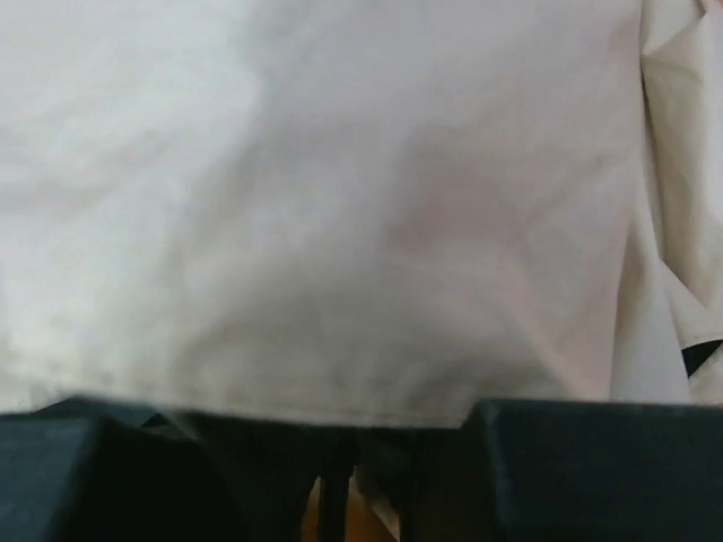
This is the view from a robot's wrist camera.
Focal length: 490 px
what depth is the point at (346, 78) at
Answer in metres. approximately 0.120 m
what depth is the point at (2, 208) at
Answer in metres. approximately 0.144 m
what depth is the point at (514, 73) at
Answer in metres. approximately 0.125 m
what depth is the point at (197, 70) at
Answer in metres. approximately 0.130 m
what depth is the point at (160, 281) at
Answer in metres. approximately 0.110 m
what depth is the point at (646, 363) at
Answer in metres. approximately 0.128 m
